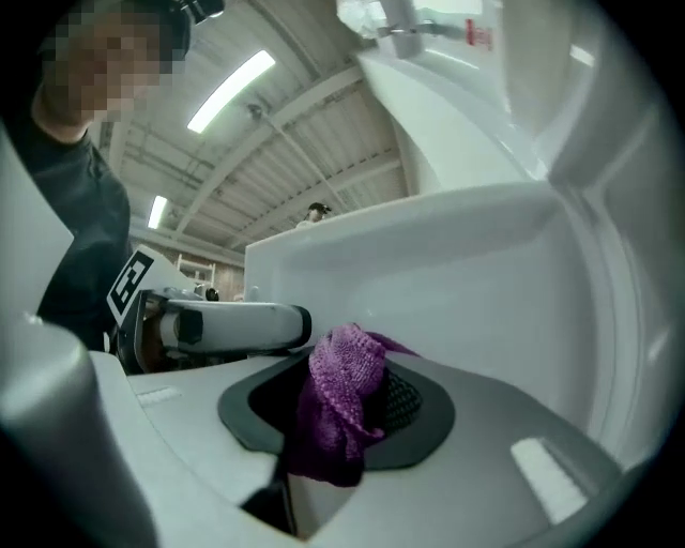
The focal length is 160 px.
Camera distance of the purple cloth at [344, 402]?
Somewhere near 6.5 centimetres.
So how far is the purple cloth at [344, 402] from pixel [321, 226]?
Around 11.0 centimetres, point to point.
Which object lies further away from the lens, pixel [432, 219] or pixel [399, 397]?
pixel [432, 219]
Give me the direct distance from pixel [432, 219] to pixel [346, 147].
About 288.3 centimetres.
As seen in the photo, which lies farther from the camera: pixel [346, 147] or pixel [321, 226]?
The farther one is pixel [346, 147].
